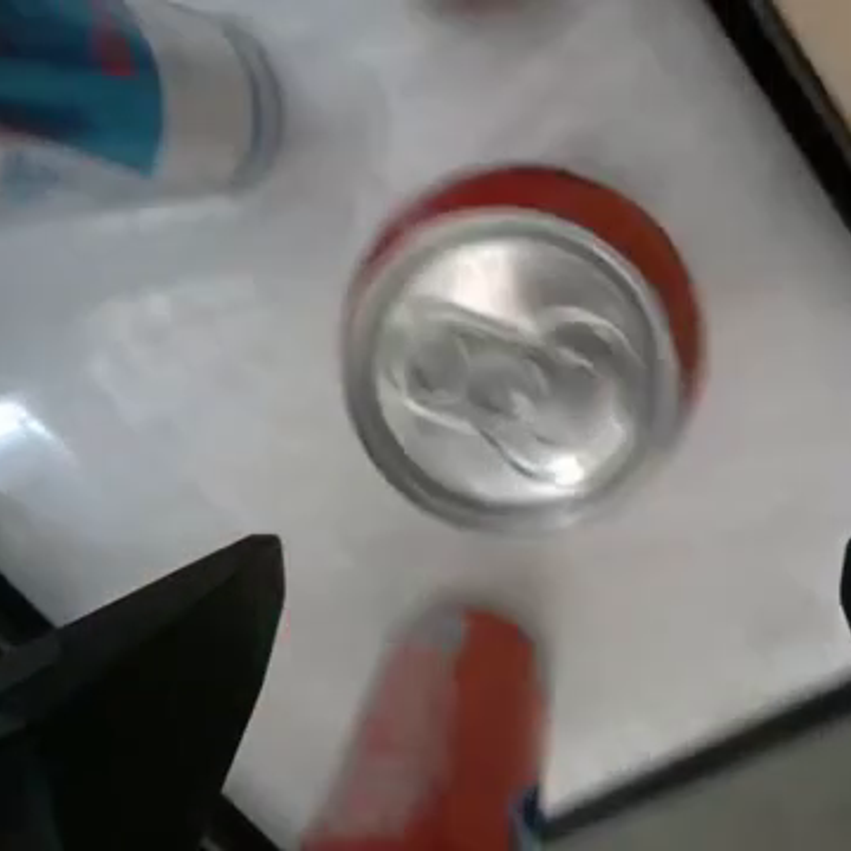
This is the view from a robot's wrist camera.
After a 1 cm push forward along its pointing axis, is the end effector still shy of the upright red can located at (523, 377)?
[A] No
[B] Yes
B
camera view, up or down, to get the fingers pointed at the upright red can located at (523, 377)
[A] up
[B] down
A
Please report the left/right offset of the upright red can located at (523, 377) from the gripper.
left 0.4 cm
